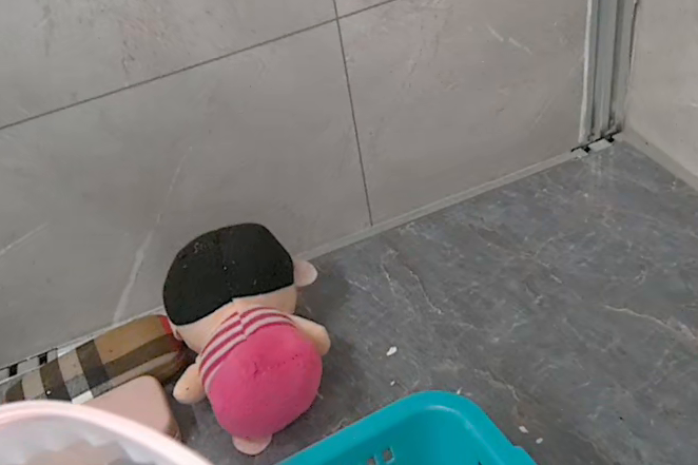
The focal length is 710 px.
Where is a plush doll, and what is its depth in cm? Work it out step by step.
Location: (238, 277)
Edges: (236, 225), (260, 452)
Apparent size = √((260 − 236)² + (452 − 225)²) = 228 px
Physical size ≈ 17.7 cm
Depth = focal length × physical size / apparent size = 710 × 17.7 / 228 = 55.1 cm
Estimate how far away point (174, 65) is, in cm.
63.3
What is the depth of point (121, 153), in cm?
66.2
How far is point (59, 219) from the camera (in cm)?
67.7
